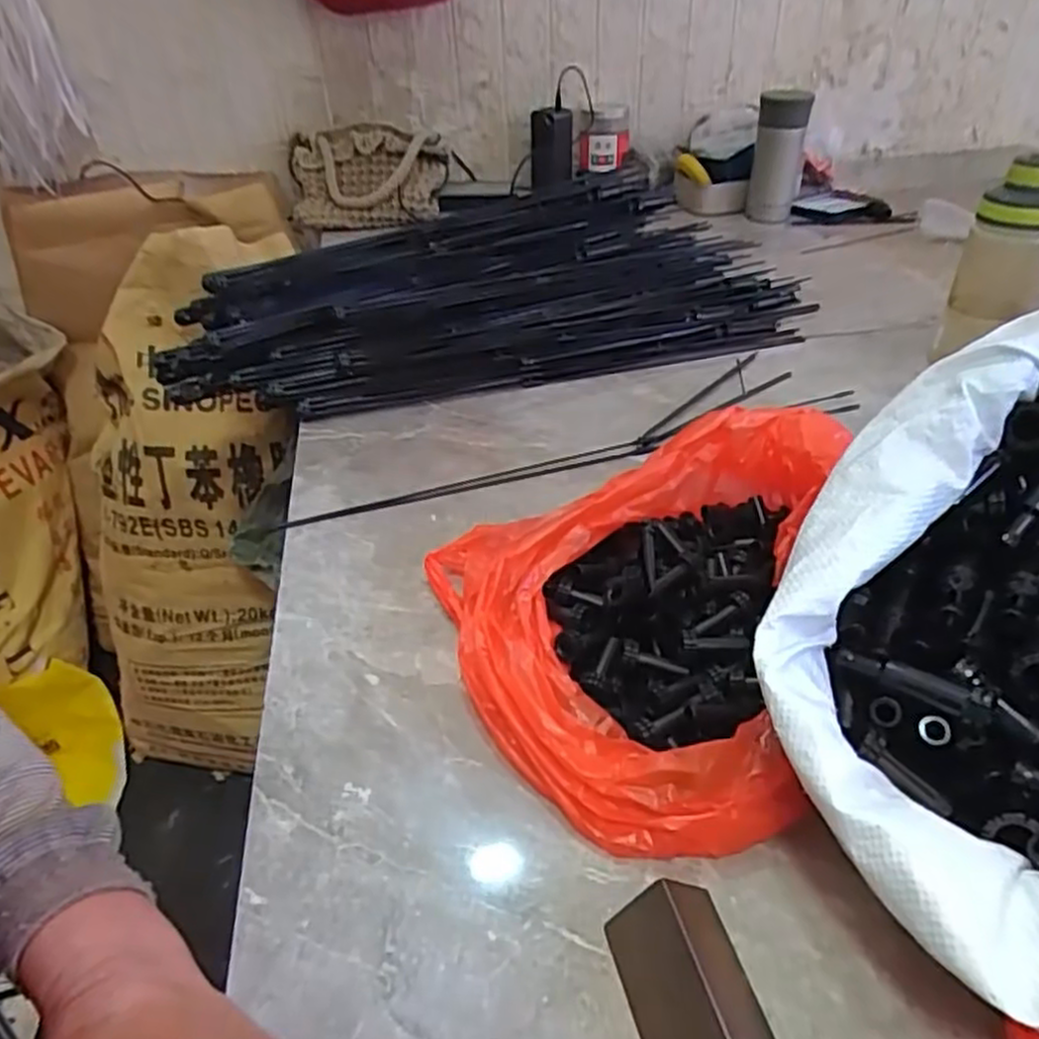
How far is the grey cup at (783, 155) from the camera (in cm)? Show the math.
Edge pixels: (791, 87), (768, 224)
Physical size ~ 20.2 cm
Apparent size = sqrt((791 - 768)**2 + (224 - 87)**2) = 139 px
Focal length ~ 760 px
Depth = focal length * physical size / apparent size = 760 * 20.2 / 139 = 110.4 cm
